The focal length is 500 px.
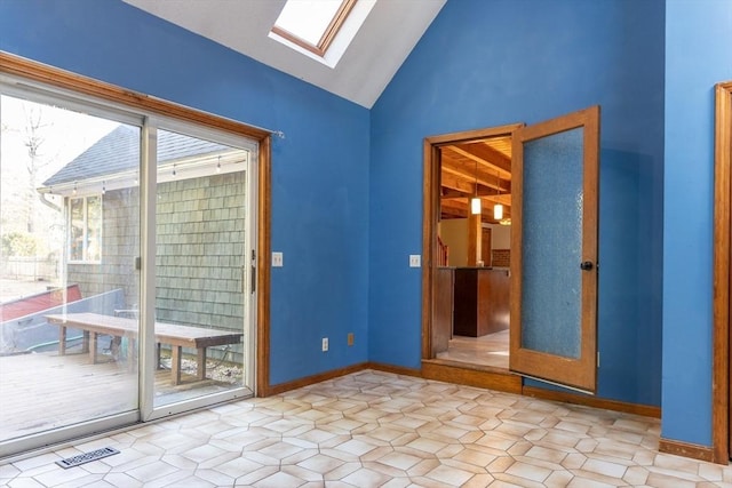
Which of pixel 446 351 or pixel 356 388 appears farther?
pixel 446 351

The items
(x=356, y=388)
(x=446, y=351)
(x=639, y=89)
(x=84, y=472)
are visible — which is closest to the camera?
(x=84, y=472)

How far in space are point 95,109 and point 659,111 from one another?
372 cm

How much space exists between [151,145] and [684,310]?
334cm

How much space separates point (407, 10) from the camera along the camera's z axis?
4.38 m

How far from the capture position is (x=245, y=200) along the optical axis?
391 centimetres

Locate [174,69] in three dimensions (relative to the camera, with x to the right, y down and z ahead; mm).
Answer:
(-1251, -1142, 3238)

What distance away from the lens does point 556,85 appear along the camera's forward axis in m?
3.95

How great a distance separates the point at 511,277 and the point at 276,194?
1977 millimetres

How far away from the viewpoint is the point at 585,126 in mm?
3303

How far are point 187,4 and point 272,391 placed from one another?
2.84 meters

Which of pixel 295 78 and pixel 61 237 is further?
pixel 295 78

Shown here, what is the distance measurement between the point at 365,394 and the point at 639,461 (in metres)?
1.98

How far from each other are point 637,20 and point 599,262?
5.81ft

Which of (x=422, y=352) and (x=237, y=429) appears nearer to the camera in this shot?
(x=237, y=429)

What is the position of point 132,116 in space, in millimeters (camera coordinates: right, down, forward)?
(-1491, -817, 3162)

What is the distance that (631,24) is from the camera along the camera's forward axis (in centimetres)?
361

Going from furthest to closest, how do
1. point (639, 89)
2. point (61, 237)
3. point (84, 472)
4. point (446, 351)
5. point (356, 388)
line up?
point (446, 351), point (356, 388), point (639, 89), point (61, 237), point (84, 472)

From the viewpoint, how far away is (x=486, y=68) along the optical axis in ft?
14.1

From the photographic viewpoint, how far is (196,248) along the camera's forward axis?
12.1 ft

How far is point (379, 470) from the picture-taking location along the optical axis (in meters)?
2.55

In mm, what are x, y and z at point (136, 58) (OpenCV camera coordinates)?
(-1400, -1132, 3029)

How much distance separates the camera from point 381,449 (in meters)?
2.83
